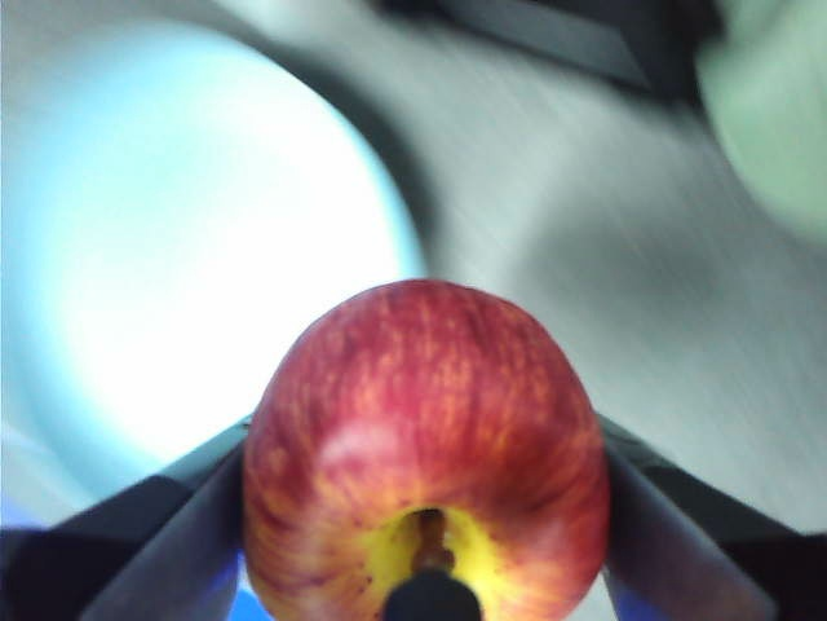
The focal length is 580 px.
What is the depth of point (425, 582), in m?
0.066
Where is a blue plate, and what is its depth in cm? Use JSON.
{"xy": [181, 246], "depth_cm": 26.2}
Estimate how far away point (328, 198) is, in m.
0.239
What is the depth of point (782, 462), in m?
0.213
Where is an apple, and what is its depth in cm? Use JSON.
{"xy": [428, 453], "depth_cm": 8.3}
